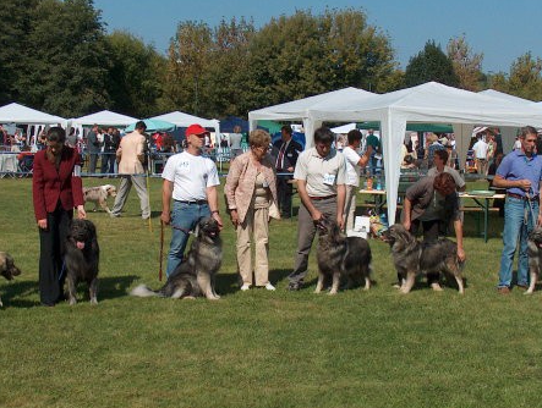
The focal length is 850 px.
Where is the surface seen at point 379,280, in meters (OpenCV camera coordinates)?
(1.33, 0.94, 10.47)

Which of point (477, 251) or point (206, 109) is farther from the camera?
point (206, 109)

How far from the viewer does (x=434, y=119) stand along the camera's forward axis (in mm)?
14294

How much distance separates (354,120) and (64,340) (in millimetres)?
9795

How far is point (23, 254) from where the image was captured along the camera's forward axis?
471 inches

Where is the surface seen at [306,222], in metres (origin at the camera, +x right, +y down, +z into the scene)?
(0.39, 0.21, 9.47)

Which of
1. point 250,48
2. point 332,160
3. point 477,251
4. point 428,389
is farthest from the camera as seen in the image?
point 250,48

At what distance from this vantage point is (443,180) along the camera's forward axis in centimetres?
997

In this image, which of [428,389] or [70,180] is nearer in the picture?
[428,389]

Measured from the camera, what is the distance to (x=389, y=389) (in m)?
6.01

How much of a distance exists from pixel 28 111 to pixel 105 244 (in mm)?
21231

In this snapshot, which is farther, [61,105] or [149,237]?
[61,105]

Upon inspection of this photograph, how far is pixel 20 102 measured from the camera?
61.9 m

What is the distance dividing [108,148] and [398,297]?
22.8m

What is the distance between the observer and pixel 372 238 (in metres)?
14.6

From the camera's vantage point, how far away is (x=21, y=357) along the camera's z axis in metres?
6.68

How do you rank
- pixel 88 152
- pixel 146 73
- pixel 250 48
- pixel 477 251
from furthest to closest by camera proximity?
1. pixel 146 73
2. pixel 250 48
3. pixel 88 152
4. pixel 477 251

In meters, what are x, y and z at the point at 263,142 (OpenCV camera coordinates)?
(-0.08, -0.65, 8.93)

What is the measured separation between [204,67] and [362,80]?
1134 cm

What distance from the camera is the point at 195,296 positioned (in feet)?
29.3

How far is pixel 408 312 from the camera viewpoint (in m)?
8.62

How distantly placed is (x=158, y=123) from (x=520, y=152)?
28529mm

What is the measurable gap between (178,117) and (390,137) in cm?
2601
